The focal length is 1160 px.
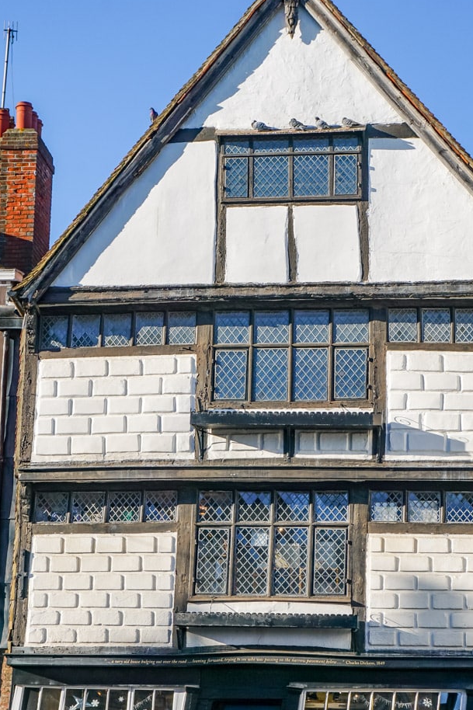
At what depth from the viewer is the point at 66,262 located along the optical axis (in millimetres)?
14859

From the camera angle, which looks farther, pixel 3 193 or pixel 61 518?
pixel 3 193

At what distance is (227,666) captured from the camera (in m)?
13.5

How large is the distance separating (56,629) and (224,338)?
4.12 meters

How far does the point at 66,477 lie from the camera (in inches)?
561

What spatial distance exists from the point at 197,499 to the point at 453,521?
3.12 meters

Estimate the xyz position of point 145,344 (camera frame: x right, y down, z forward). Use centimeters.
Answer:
(-115, -13, 1465)

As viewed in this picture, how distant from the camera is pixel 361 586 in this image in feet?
44.6

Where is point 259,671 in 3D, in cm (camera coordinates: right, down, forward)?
(26, 373, 1352)

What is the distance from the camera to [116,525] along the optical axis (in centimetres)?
1417

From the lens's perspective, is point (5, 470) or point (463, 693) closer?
point (463, 693)

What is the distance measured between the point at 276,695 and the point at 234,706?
0.68 meters

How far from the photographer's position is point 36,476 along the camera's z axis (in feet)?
46.9

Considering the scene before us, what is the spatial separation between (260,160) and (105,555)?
537 cm

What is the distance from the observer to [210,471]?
13.9 meters

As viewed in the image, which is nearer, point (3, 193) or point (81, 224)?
point (81, 224)

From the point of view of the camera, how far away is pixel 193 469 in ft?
45.8

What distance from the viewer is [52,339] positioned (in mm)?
14878

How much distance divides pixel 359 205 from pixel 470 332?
214cm

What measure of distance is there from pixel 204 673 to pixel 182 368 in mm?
3709

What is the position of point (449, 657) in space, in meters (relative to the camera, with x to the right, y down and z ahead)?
(2.46, 3.50, 13.21)
